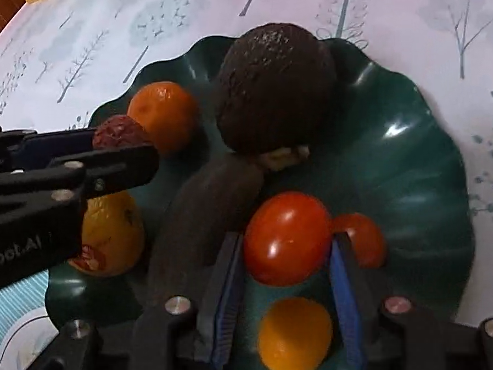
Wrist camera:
(1) Which has less clearance from the photo's bottom edge, the orange located at (295, 337) or the red tomato located at (289, 233)?
[a] the orange [b] the red tomato
Solution: a
(2) Would the dark green wavy plate located at (383, 159) mostly fit inside a crop of the image's right half?
[a] yes [b] no
Solution: a
